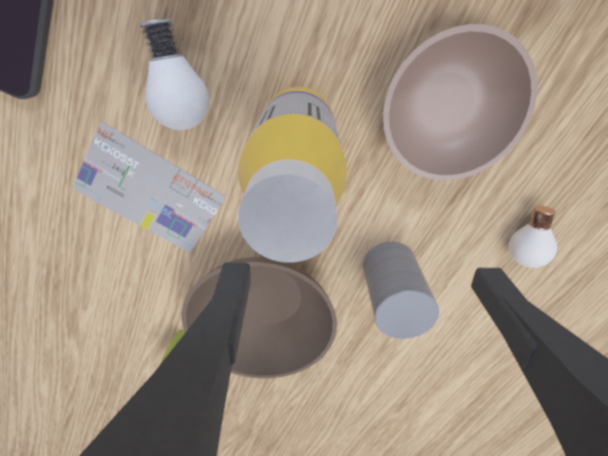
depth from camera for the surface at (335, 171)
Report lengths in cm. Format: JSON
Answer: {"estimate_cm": 12.9}
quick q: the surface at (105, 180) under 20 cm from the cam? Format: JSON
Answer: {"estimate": false}
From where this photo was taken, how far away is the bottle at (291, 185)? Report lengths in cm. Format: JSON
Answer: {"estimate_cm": 10.4}
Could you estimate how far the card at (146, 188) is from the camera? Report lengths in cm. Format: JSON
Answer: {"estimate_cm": 23.8}
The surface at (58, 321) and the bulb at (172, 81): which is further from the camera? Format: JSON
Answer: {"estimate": "surface at (58, 321)"}
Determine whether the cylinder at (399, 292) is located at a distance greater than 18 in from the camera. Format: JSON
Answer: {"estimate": false}
